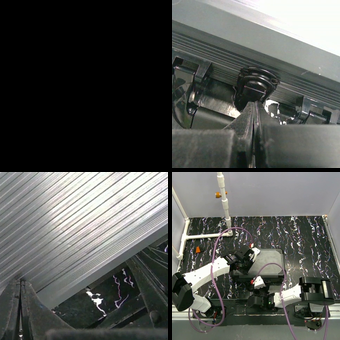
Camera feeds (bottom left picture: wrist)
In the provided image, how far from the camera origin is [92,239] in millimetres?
195

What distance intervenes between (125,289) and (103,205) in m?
0.12

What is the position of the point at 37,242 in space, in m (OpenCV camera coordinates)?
(-0.037, -0.010, 0.189)

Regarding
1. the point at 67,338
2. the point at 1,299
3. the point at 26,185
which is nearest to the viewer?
the point at 67,338

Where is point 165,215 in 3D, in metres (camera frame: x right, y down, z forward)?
(0.057, -0.029, 0.196)

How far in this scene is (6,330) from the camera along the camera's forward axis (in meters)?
0.07

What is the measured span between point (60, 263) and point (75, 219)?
0.117 feet

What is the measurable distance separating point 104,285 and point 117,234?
0.10m

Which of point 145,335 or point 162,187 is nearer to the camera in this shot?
point 145,335

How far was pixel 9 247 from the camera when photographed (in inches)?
7.34

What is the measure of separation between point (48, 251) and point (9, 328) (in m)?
0.12

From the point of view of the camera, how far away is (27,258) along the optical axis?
0.19 m

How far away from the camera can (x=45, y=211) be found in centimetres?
18.4

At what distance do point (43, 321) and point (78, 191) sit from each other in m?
0.12

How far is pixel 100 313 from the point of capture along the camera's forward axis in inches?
11.46

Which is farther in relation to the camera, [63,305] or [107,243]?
[63,305]

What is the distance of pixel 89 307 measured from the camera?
0.28 meters

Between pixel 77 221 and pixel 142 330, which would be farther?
pixel 77 221

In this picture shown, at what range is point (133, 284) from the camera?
0.29m

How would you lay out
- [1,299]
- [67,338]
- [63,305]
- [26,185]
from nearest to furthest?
1. [67,338]
2. [1,299]
3. [26,185]
4. [63,305]

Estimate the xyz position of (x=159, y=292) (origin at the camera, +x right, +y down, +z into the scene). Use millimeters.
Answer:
(53, 27, 195)

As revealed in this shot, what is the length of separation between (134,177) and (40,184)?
6.8 centimetres

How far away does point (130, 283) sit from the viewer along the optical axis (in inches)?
11.18
